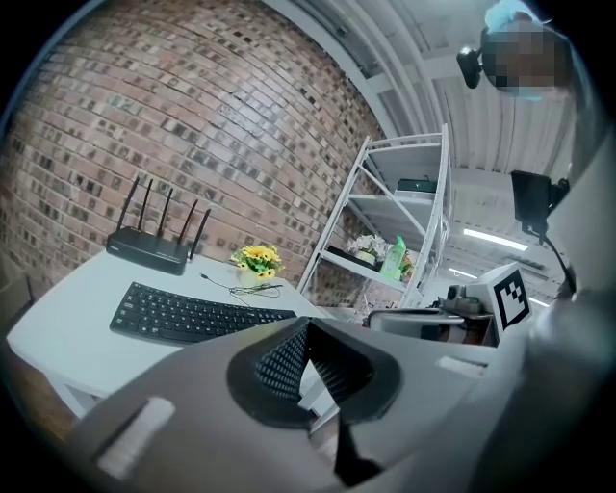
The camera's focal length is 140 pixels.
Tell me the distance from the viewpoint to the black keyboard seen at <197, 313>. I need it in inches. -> Somewhere near 9.3 in.
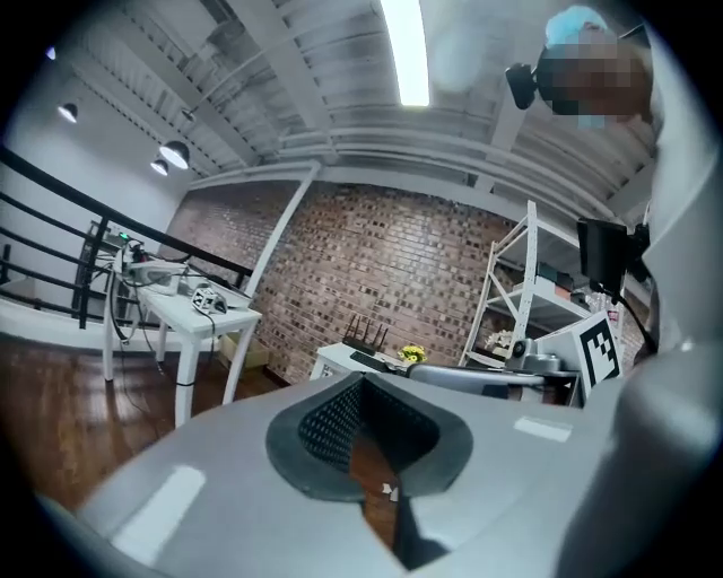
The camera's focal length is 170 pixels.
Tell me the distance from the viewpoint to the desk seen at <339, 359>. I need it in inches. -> Somewhere near 33.9 in.
